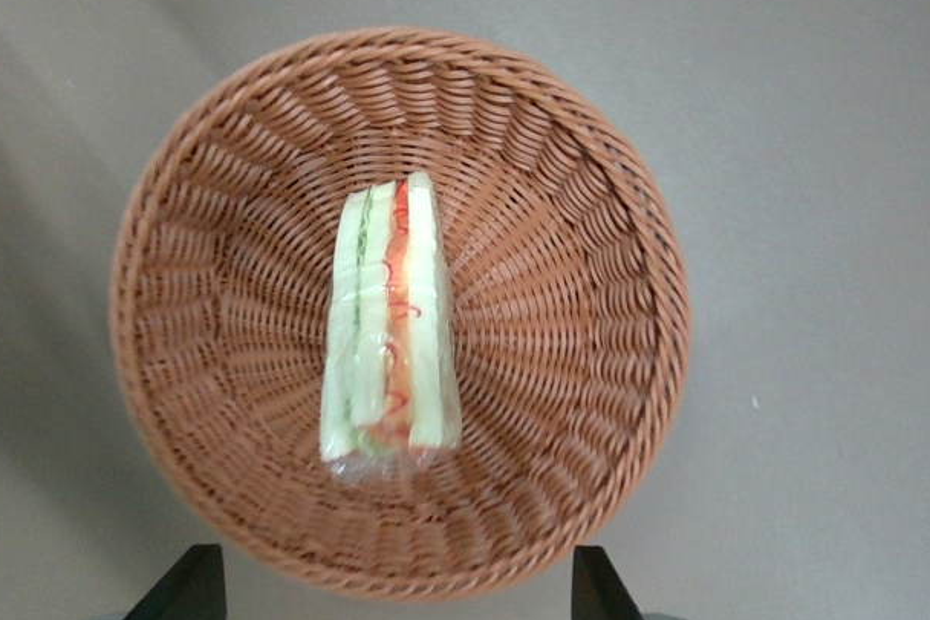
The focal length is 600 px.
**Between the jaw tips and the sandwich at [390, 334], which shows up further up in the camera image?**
The sandwich at [390, 334] is further up in the camera image.

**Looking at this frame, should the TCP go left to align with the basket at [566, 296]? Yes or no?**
No.

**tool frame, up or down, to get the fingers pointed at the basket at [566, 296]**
You'd move up.

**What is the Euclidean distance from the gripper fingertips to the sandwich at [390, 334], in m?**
Around 0.112 meters to the sandwich at [390, 334].

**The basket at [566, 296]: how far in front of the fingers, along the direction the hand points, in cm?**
17.6 centimeters in the pointing direction.

